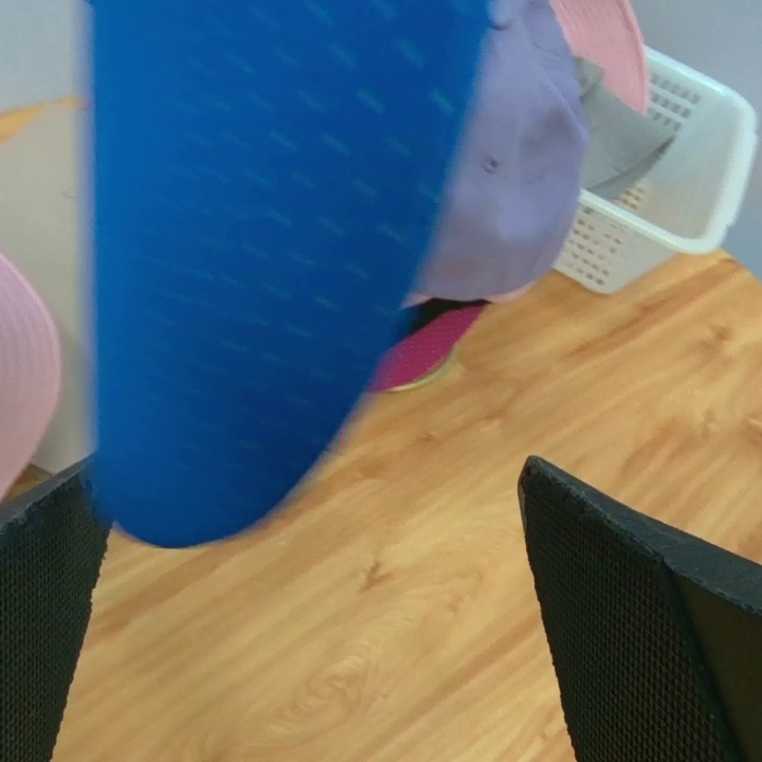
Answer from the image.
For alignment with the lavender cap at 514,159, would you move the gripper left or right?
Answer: right
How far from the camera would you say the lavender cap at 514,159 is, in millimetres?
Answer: 329
